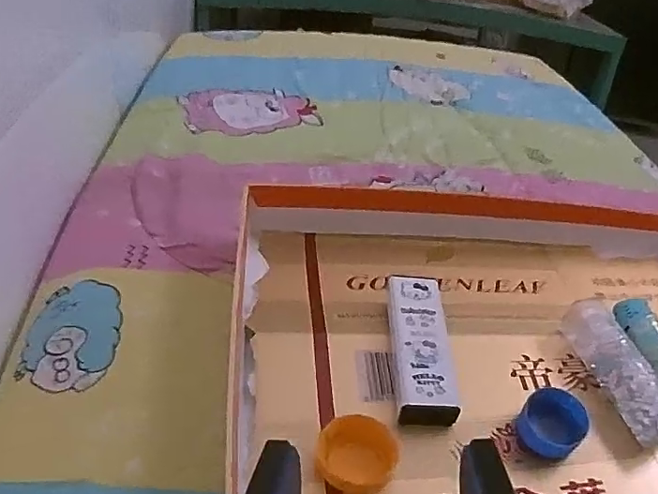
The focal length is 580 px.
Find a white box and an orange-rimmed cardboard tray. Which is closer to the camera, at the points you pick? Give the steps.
White box: pixel (425, 351), depth ≈ 24.6 cm
Orange-rimmed cardboard tray: pixel (289, 199), depth ≈ 30.8 cm
Depths: 24.6 < 30.8
Closer to the camera: white box
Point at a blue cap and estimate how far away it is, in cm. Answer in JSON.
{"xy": [551, 424], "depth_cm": 23.9}
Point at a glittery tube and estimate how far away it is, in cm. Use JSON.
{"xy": [621, 380], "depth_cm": 25.0}
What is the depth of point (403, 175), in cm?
39.8
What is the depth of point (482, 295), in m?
0.305
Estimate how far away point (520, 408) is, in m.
0.248
